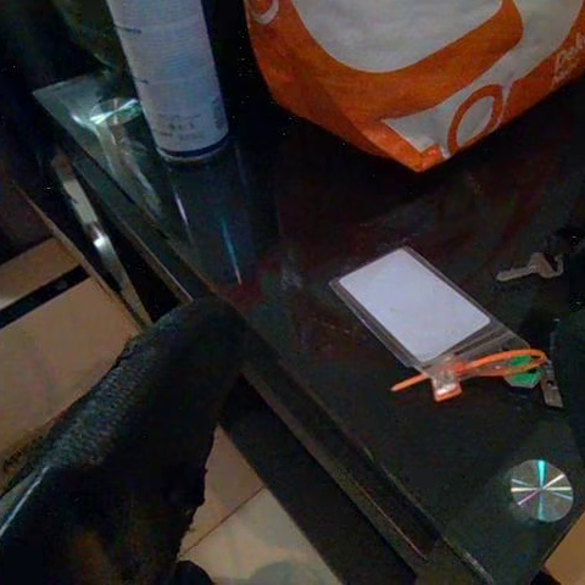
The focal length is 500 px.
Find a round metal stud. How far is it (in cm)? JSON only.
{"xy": [541, 491], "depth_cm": 23.2}
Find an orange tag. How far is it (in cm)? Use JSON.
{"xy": [472, 367], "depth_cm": 25.6}
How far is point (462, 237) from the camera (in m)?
0.342
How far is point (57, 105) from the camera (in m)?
0.474
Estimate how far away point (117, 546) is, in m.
0.060
